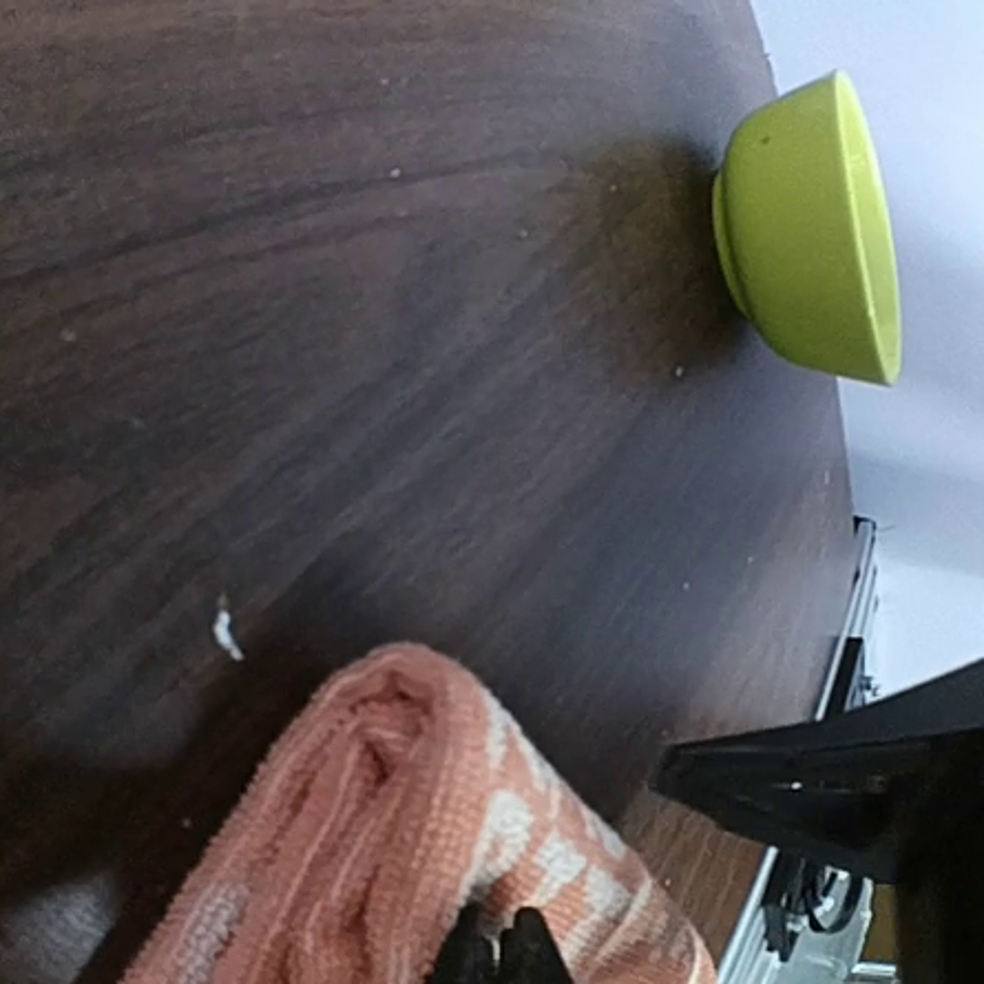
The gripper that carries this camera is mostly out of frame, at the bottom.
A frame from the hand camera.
What's the straight-line gap from fingertip to the lime green bowl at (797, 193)? Answer in a sentence.
The straight-line distance between the gripper tips and the lime green bowl is 8in.
Identify whether the peach towel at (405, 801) is left or right of the gripper in the image. Answer in a sentence.
To line up with the peach towel, the gripper must shift left.
Where is the peach towel vertically relative to where my hand is pointing, in the wrist camera image? Answer in a sentence.
To bring the jaws onto the peach towel vertically in the wrist view, the gripper should travel 1in up.
